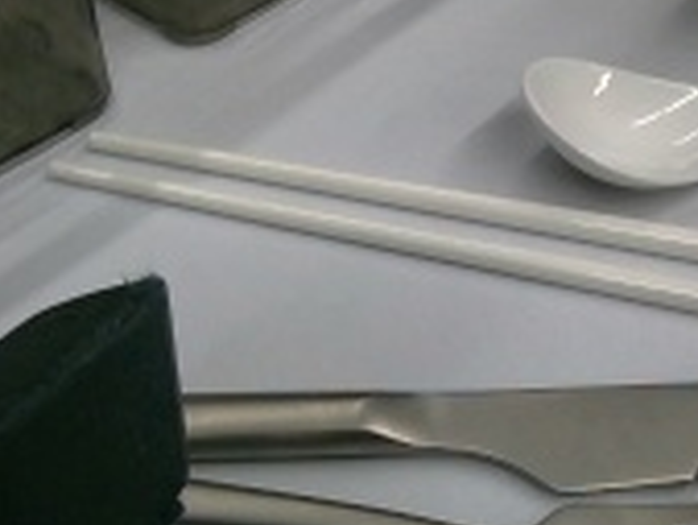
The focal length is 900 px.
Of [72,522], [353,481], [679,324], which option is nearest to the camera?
[72,522]

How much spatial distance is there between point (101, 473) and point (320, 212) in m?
0.128

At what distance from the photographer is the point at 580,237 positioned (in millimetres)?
199

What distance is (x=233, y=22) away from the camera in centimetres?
24.3

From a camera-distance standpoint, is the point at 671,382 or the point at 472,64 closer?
the point at 671,382

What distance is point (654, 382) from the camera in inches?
6.85

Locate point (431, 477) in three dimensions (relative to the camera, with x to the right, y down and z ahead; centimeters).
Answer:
(1.5, 3.8, 16.1)

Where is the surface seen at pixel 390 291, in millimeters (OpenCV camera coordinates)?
(9, 6, 189)

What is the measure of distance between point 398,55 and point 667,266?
0.094 m

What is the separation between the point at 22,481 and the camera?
0.070 metres

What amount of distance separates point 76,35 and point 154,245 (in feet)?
0.160

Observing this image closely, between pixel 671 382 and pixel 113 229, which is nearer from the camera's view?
pixel 671 382

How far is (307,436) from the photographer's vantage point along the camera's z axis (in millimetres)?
163

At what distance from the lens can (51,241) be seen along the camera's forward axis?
199mm

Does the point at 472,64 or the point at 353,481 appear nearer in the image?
the point at 353,481

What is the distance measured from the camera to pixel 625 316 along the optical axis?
184 mm

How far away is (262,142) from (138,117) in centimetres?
2.9

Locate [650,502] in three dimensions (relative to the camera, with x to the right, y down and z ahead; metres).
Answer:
(0.055, 0.044, 0.156)

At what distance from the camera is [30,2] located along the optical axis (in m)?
0.192

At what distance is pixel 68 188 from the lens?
0.685ft

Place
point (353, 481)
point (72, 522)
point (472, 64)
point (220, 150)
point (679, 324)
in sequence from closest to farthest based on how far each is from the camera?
point (72, 522) < point (353, 481) < point (679, 324) < point (220, 150) < point (472, 64)

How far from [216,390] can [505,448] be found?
0.055m

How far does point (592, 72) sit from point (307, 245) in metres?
0.092
